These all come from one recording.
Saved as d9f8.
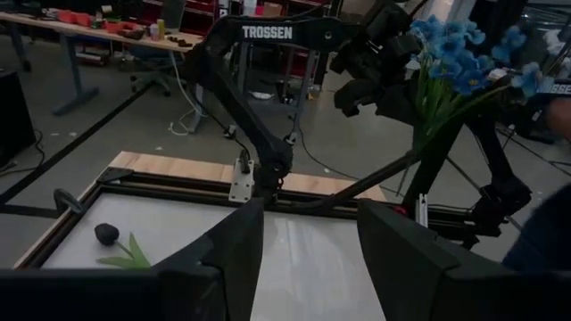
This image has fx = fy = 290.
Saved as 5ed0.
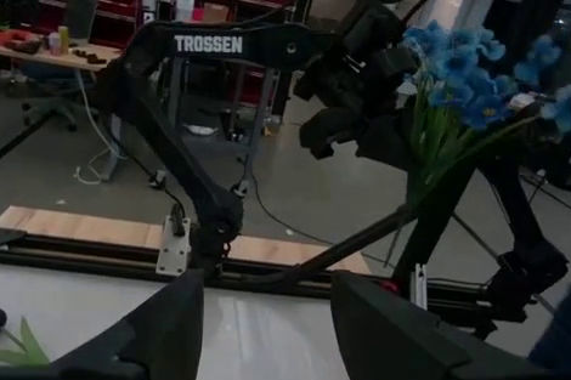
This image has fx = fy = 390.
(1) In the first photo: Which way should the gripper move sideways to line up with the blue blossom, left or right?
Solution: Right.
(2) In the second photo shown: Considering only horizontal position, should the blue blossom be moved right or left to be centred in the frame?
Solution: Left.
